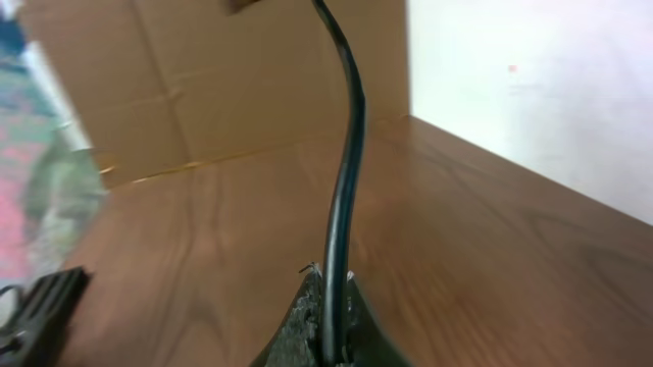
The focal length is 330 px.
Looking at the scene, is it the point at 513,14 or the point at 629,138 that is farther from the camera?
the point at 513,14

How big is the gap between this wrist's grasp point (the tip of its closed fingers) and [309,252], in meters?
0.384

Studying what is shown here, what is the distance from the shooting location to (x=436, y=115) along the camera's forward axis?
822 mm

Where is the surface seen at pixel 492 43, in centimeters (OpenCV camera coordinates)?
(30.4, -24.9, 59.0)

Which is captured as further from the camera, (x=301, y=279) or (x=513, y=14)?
(x=513, y=14)

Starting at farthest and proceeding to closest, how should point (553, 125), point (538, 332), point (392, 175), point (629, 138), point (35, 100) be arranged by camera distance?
point (35, 100)
point (392, 175)
point (553, 125)
point (629, 138)
point (538, 332)

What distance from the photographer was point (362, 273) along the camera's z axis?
16.50 inches

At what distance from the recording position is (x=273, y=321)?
0.373m

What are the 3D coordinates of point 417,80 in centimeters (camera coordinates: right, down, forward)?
(24.7, -26.6, 86.3)

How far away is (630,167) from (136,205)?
0.836 meters

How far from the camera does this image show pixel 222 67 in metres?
0.763

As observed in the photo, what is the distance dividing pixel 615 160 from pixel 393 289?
0.348 metres

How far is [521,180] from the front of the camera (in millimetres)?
553

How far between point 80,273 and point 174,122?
412 millimetres

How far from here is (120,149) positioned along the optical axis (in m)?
0.781

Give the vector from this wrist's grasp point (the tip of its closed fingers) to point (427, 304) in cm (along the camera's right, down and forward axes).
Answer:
(11.4, 10.0, 26.7)

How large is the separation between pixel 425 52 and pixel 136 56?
2.166ft

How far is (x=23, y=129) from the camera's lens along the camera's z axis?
71.7 centimetres

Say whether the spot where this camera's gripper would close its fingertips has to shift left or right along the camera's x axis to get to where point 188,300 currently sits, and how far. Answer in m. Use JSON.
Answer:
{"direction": "left", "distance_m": 0.174}

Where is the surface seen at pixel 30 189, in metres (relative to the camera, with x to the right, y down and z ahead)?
(-0.686, 0.017, 0.766)

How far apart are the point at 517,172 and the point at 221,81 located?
2.135 feet

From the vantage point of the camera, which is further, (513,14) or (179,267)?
(513,14)

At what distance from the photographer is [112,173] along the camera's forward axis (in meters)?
0.799

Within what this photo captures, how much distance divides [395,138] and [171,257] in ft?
1.802

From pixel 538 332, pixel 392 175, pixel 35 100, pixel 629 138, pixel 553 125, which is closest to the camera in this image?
pixel 538 332

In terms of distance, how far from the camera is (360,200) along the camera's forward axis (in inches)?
22.70

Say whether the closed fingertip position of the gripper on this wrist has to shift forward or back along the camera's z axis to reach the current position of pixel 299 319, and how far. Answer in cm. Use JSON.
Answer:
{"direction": "back", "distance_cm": 2.3}
